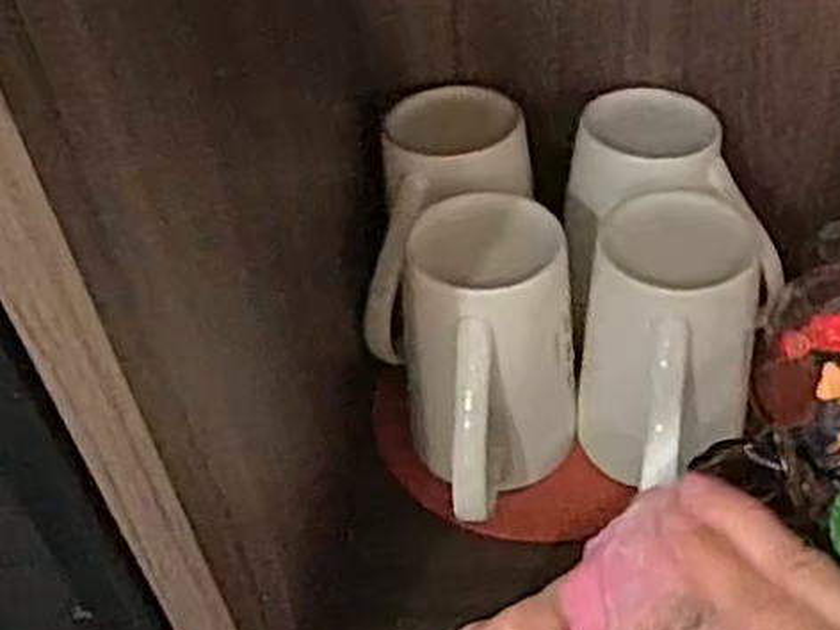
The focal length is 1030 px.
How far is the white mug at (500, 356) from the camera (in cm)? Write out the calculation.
Endpoints: (465, 193), (487, 520)
Actual span ~ 13.6 cm
Span in pixels = sqrt((487 - 465)**2 + (520 - 193)**2) = 328 px
Distance from the camera = focal length * actual span / span in pixels = 1030 * 13.6 / 328 = 42.7 cm
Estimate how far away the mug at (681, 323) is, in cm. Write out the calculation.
Endpoints: (681, 190), (644, 490)
Actual span ~ 12.6 cm
Span in pixels = sqrt((681 - 644)**2 + (490 - 190)**2) = 302 px
Distance from the camera = focal length * actual span / span in pixels = 1030 * 12.6 / 302 = 43.0 cm
